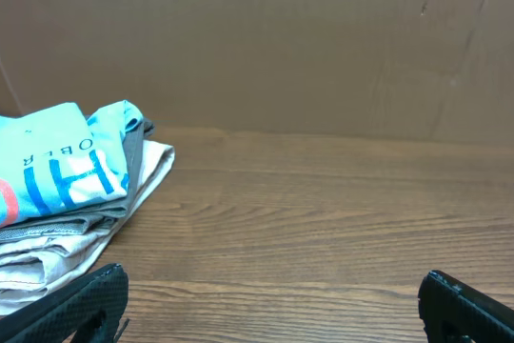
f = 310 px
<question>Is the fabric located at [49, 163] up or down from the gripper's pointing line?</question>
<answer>Down</answer>
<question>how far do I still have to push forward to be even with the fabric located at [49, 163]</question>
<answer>Approximately 19.5 cm</answer>
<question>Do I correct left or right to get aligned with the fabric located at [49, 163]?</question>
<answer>Left</answer>
